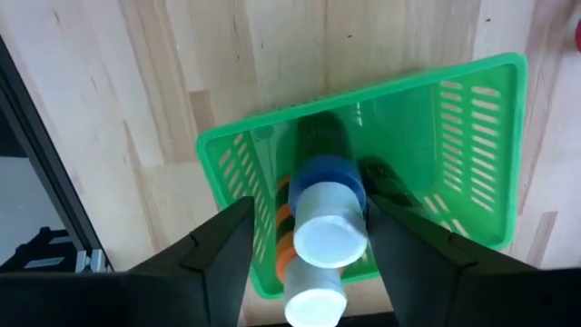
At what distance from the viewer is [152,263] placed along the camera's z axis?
0.060 metres

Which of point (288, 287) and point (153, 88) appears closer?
point (288, 287)

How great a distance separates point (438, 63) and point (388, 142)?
5.7 cm

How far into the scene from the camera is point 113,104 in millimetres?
185

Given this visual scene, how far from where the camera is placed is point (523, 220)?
234 mm

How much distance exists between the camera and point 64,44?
0.170 meters

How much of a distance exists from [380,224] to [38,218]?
25.1cm

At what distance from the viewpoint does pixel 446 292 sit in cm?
6.3

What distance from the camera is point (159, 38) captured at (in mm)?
171

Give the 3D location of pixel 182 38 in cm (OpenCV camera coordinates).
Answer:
(-6.1, -7.2, 17.1)

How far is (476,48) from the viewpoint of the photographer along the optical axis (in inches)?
7.01

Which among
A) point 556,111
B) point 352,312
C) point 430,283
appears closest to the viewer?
point 430,283

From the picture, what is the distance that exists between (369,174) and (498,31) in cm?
11.5

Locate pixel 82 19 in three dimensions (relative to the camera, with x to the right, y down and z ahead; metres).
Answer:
(-0.116, -0.081, 0.165)

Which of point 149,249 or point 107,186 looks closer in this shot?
point 107,186

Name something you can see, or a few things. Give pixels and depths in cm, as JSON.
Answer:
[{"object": "green basket", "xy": [495, 154], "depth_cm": 15.8}, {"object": "white-capped paint bottle", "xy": [329, 234], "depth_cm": 10.4}]

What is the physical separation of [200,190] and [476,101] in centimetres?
18.2

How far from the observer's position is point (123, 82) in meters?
0.180
